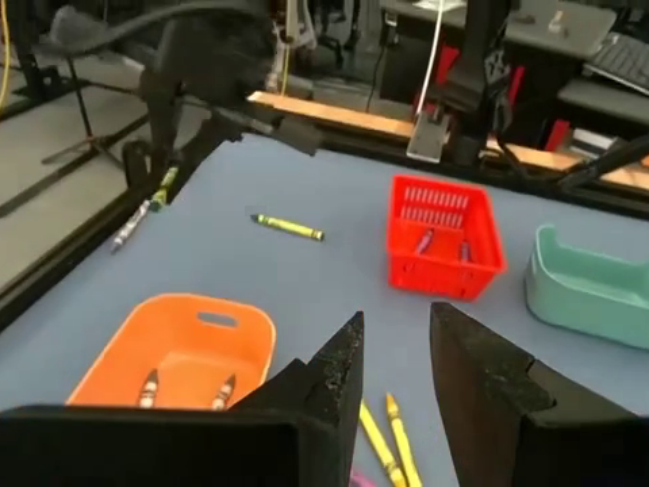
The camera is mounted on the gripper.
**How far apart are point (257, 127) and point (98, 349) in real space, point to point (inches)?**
Close to 8.7 inches.

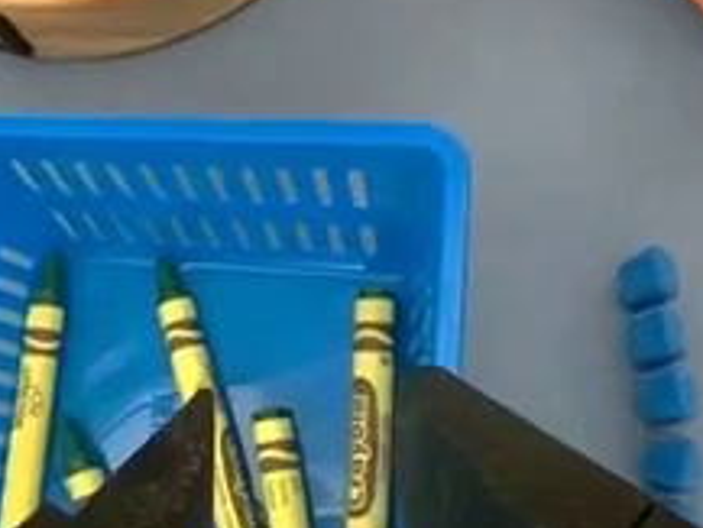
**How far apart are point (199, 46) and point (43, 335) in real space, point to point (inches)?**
Close to 3.2 inches.

